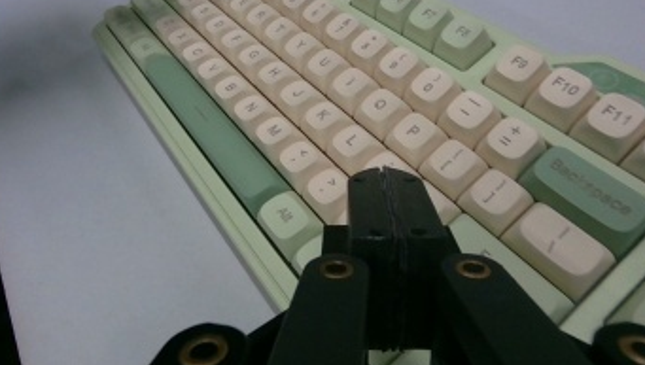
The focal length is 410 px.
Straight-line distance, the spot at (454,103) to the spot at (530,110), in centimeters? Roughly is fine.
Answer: About 3 cm
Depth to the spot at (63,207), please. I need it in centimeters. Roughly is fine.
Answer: About 21 cm
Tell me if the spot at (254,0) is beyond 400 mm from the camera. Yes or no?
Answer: No
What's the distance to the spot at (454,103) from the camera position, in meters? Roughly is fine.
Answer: About 0.15 m
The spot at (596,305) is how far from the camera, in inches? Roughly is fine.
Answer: About 4 in
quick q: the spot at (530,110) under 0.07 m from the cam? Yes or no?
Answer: No
